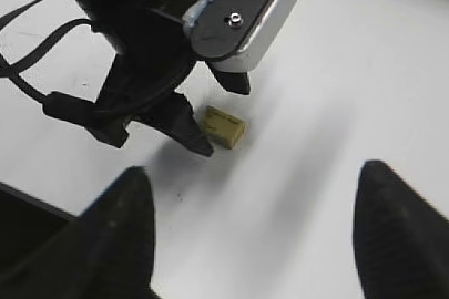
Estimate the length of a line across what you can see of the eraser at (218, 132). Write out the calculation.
Actual size: about 2.4 cm
Edges: (214, 144), (227, 113)
Apparent size = sqrt((227 - 214)^2 + (144 - 113)^2) = 34 px
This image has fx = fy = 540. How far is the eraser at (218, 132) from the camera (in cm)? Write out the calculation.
Depth = focal length * actual size / apparent size = 540 * 2.4 / 34 = 38.1 cm
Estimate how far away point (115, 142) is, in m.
0.32
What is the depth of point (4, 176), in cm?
37.5
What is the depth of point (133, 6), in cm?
27.2
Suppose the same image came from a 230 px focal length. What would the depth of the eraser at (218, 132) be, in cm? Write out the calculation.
Depth = focal length * actual size / apparent size = 230 * 2.4 / 34 = 16.2 cm
